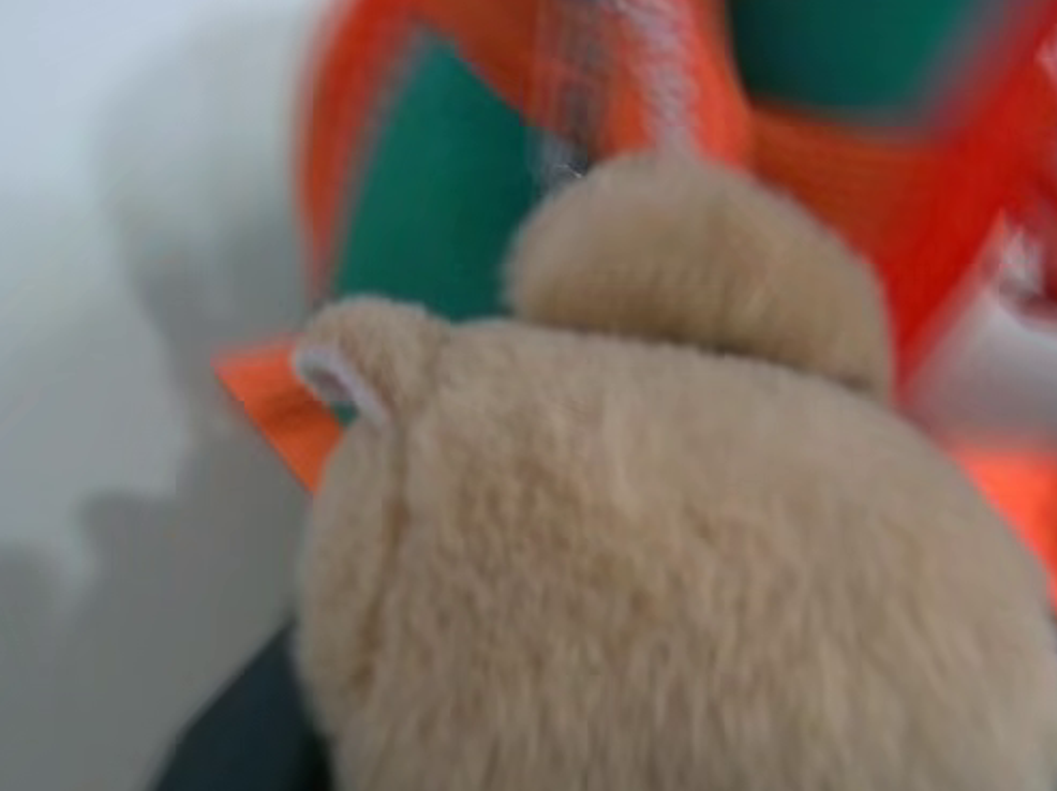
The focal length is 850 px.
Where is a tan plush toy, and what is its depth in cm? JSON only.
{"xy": [674, 633], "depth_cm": 5.6}
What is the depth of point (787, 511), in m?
0.061
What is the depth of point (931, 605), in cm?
6.0
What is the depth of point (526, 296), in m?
0.087
